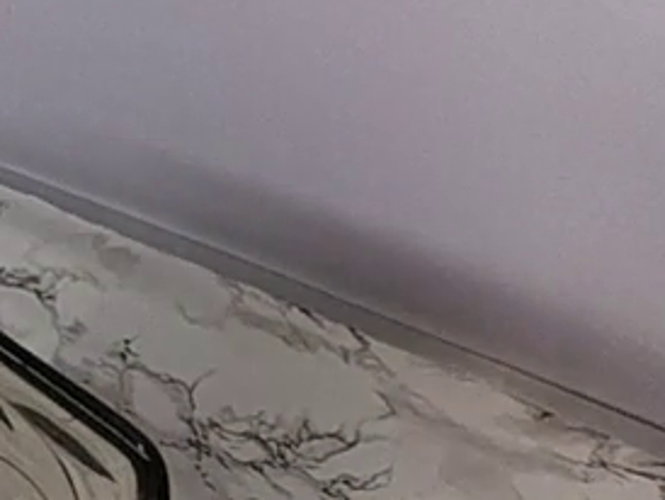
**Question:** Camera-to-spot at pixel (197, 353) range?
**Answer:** about 46.4cm

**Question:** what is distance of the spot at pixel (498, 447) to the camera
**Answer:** about 42.1cm

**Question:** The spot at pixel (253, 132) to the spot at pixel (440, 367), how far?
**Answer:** about 16.5cm

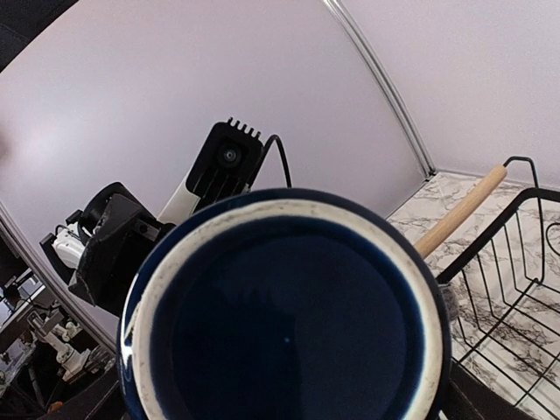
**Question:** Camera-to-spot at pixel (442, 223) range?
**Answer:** about 27.0cm

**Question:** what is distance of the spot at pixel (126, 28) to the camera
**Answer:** about 56.5cm

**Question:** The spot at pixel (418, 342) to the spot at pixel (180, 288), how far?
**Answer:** about 6.0cm

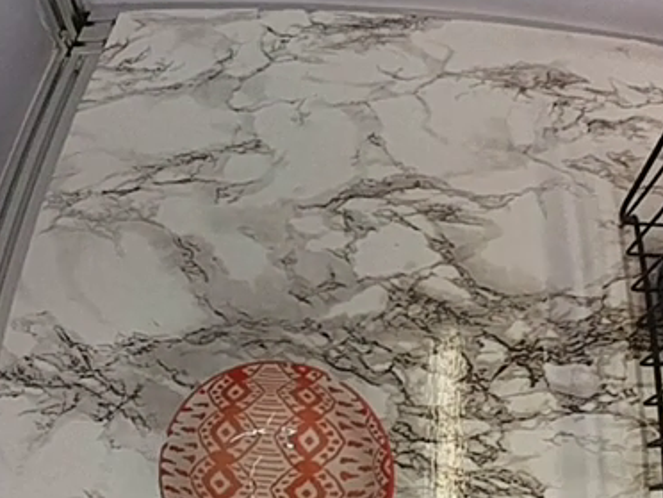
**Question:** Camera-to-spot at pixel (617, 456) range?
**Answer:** about 33.1cm

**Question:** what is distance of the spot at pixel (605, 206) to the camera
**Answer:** about 41.7cm

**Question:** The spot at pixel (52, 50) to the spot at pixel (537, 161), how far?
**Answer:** about 47.3cm

